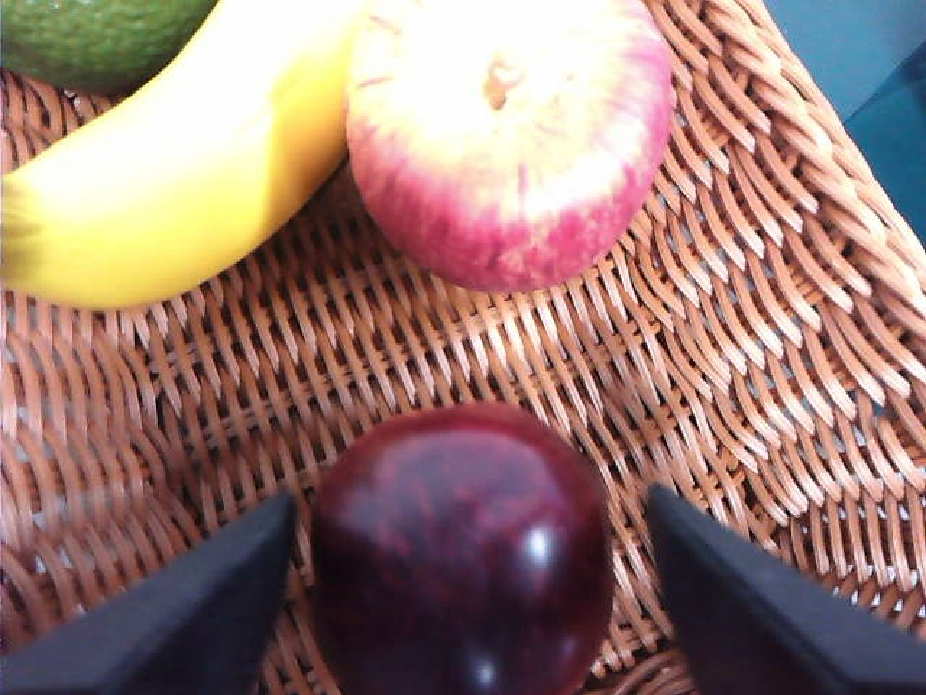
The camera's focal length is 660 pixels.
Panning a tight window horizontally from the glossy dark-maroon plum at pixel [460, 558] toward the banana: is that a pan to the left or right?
left

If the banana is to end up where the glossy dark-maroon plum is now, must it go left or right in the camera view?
right

